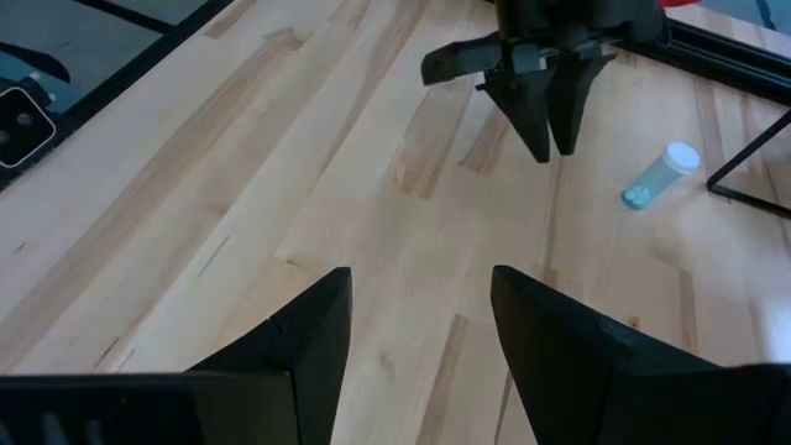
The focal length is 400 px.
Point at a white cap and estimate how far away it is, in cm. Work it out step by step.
Location: (680, 156)
Edges: (665, 148), (697, 166)
Size in pixels = sqrt((697 - 665)^2 + (166 - 148)^2) = 37 px
Actual size ≈ 2.6 cm
Depth = focal length * actual size / size in pixels = 400 * 2.6 / 37 = 28.1 cm
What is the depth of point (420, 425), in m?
0.234
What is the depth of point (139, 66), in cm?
35.3
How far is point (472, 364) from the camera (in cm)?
25.8
